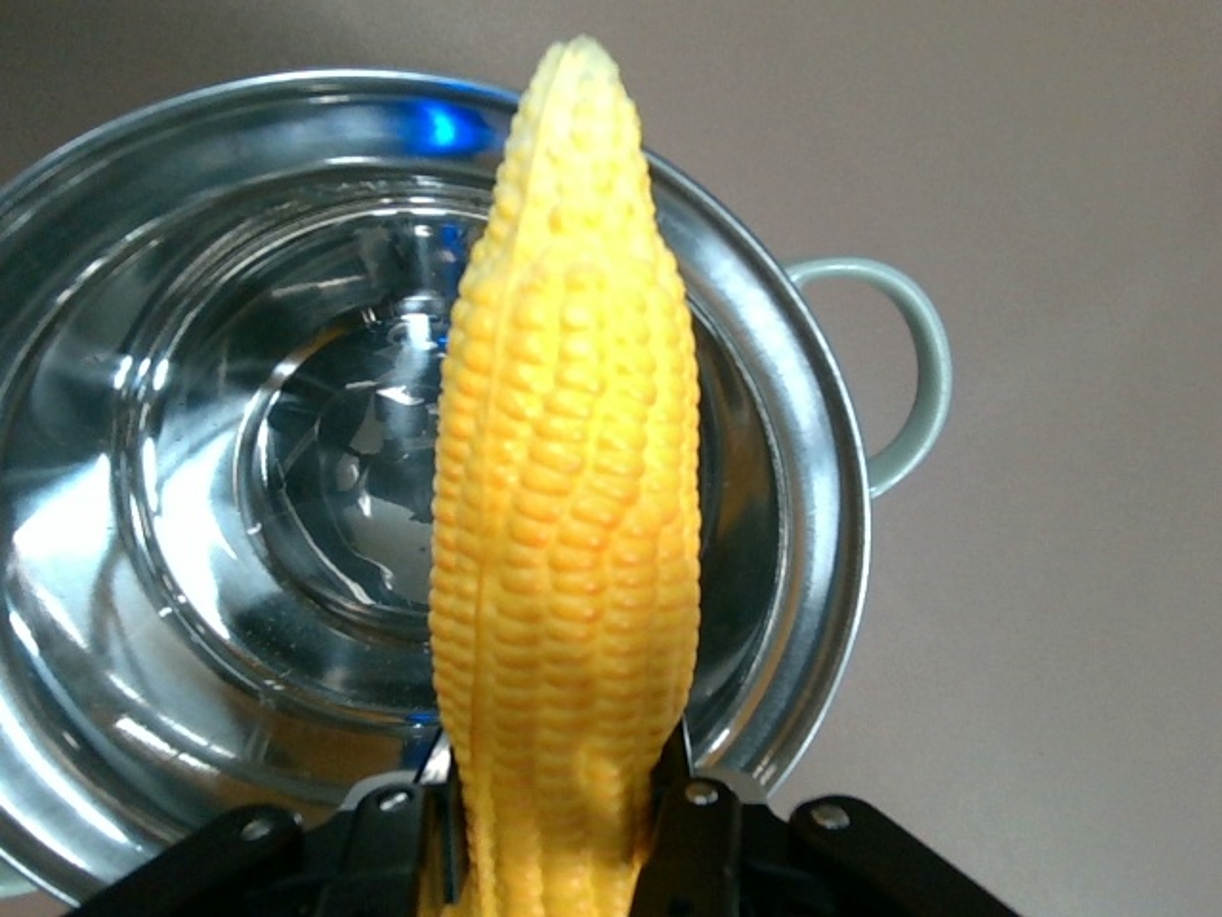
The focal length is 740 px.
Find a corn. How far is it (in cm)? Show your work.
Pixel: (564, 480)
Edge pixels: (436, 477), (697, 477)
Apparent size = 697 - 436 = 261 px
Physical size ≈ 4.0 cm
Distance from the camera = focal length · physical size / apparent size = 740 · 4.0 / 261 = 11.3 cm
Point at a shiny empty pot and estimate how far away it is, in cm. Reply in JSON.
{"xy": [193, 575], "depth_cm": 22.1}
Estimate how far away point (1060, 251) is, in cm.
33.1
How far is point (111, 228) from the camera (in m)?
0.16
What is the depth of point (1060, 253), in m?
0.33
